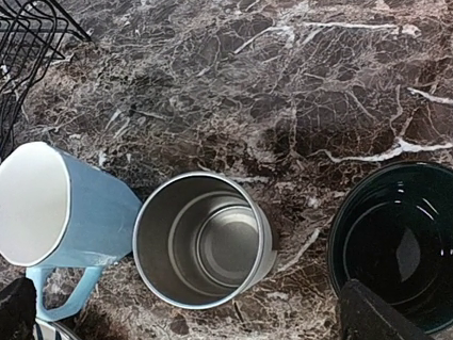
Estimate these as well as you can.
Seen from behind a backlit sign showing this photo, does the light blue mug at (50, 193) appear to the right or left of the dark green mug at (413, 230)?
right
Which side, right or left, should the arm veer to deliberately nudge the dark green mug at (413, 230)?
right
